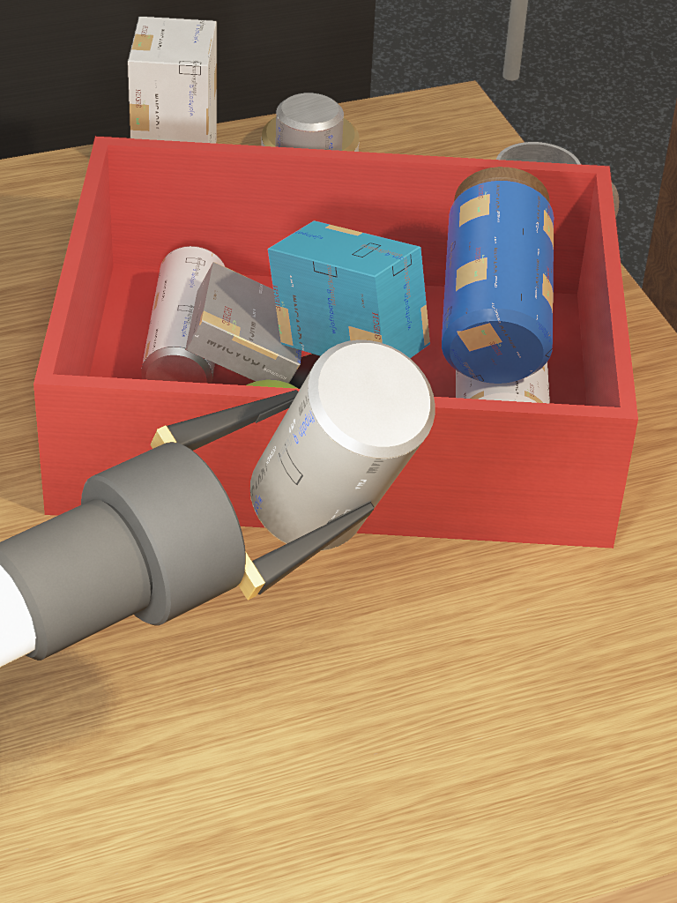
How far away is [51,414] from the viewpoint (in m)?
1.286

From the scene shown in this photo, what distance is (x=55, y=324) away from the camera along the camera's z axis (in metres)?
1.317

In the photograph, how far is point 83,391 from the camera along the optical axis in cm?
127.2

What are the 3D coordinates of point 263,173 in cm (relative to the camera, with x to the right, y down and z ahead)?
(-5.9, -21.7, 149.5)

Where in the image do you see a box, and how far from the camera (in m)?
(173,80), 1.577 m

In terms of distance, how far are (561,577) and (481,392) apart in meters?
0.144

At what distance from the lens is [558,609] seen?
1301mm

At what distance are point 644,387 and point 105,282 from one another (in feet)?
1.412

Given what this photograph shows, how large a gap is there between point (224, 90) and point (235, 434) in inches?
33.24

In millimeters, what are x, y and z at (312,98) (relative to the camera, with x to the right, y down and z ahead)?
(-21, -279, 1520)

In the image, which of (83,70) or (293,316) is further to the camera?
(83,70)

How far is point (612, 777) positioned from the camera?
1.196 meters

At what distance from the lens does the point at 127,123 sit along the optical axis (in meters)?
2.030

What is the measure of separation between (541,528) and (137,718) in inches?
12.48

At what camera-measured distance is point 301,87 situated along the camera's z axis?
208.0 centimetres

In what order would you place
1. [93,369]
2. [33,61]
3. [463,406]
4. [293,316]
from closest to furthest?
1. [463,406]
2. [293,316]
3. [93,369]
4. [33,61]

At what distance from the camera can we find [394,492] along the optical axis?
132.1 centimetres

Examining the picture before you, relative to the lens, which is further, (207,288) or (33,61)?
(33,61)
